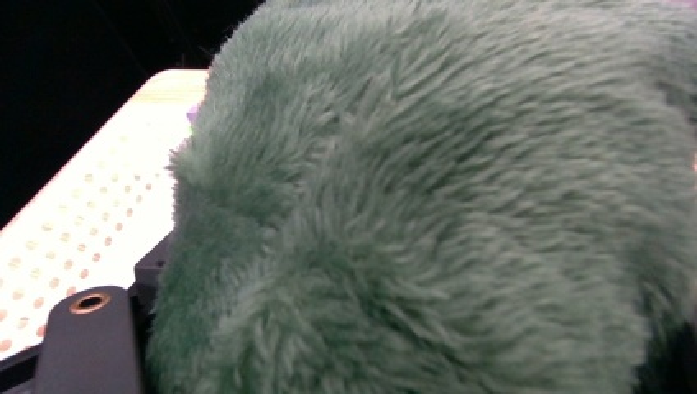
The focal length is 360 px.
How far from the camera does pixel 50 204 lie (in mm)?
374

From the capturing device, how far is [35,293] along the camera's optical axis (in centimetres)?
30.9

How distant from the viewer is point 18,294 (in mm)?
310

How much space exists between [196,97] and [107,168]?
133 mm

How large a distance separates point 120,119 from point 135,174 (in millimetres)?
119

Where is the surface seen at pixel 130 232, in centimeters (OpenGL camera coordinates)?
(-20.3, -3.3, -33.3)

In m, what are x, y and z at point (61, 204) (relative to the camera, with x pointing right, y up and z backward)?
(-0.300, -0.008, -0.371)

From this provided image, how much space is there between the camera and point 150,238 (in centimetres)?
32.3

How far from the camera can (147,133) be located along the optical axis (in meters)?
0.42

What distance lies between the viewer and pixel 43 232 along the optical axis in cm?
35.1

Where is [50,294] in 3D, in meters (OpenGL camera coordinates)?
(-0.256, -0.085, -0.305)

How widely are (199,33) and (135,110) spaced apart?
946mm

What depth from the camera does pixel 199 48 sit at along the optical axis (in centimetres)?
126.3

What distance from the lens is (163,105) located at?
454 mm

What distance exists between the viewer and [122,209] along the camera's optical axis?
0.35 m
